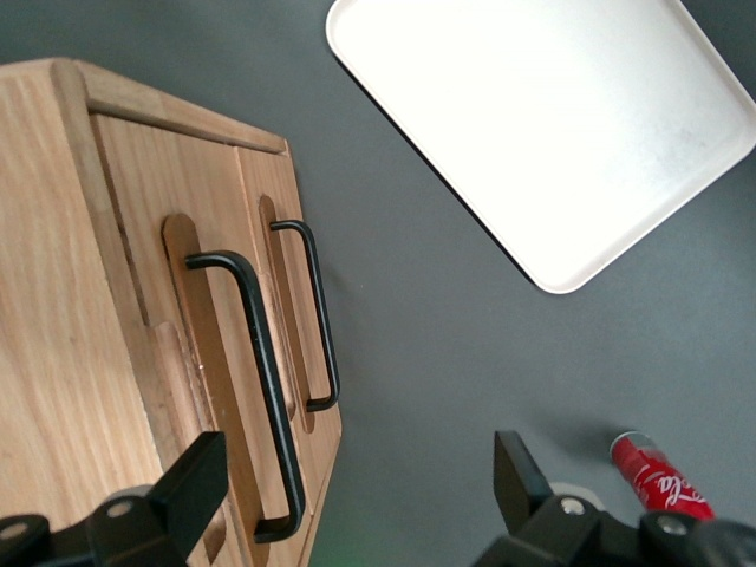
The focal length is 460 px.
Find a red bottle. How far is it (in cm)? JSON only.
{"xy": [663, 489], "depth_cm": 44.8}
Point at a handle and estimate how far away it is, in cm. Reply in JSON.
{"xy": [277, 528], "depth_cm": 25.9}
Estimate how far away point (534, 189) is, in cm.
48.0
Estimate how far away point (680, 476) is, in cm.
46.1
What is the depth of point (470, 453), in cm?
55.6
